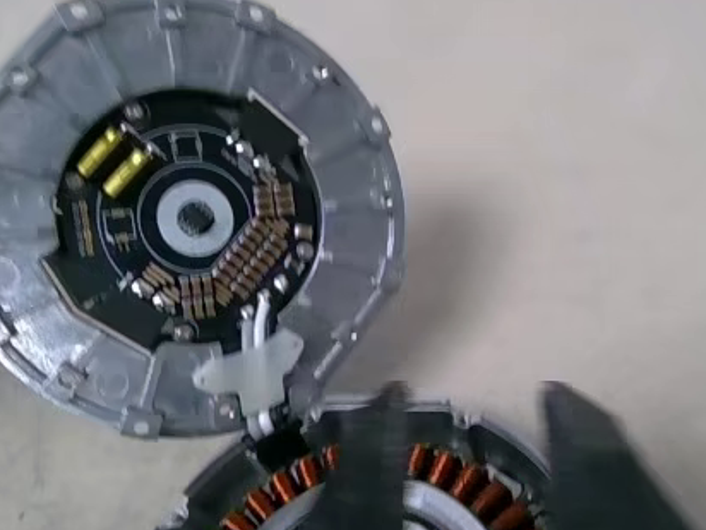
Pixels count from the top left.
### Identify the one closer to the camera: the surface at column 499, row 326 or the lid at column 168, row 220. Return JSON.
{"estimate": "lid at column 168, row 220"}

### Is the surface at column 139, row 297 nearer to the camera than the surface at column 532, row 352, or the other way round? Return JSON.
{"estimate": "surface at column 139, row 297"}

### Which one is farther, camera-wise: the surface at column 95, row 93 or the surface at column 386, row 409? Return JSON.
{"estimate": "surface at column 95, row 93"}

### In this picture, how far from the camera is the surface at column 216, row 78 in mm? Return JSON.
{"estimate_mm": 122}

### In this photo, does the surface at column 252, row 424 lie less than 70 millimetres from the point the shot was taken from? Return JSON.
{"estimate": false}

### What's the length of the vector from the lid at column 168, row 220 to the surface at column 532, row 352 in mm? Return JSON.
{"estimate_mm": 82}

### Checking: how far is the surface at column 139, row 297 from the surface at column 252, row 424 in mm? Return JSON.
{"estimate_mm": 31}

